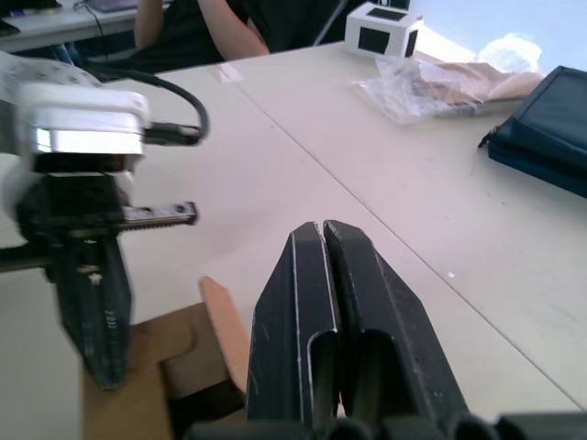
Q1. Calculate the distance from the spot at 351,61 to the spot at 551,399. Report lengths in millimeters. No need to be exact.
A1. 573 millimetres.

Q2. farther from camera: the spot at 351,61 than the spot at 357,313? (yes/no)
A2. Yes.

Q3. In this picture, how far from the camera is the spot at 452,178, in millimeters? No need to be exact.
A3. 393 millimetres.

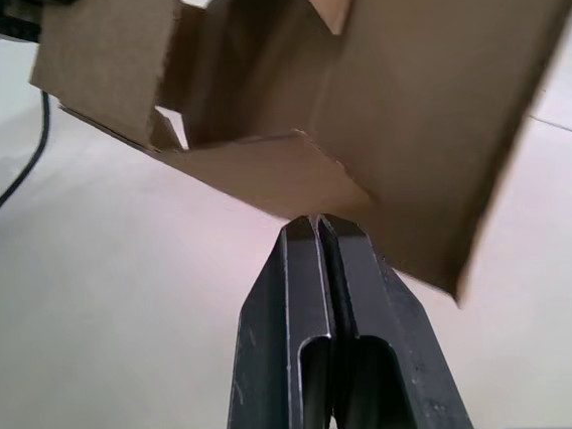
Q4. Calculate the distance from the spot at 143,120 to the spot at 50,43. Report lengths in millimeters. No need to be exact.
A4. 84 millimetres.

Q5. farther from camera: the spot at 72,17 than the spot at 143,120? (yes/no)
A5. Yes.

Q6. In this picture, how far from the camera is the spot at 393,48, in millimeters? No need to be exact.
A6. 110 millimetres.

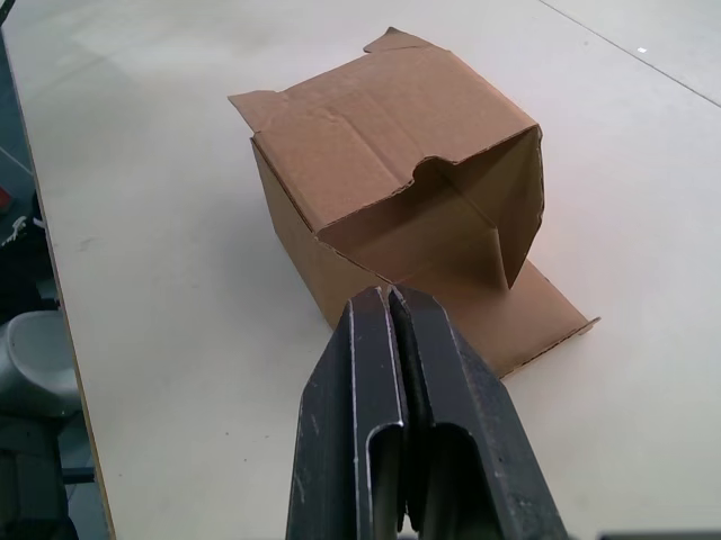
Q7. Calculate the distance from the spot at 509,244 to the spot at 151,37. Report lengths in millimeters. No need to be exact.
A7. 339 millimetres.

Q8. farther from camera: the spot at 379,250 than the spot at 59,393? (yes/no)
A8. No.

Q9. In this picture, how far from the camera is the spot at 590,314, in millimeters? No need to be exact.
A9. 194 millimetres.

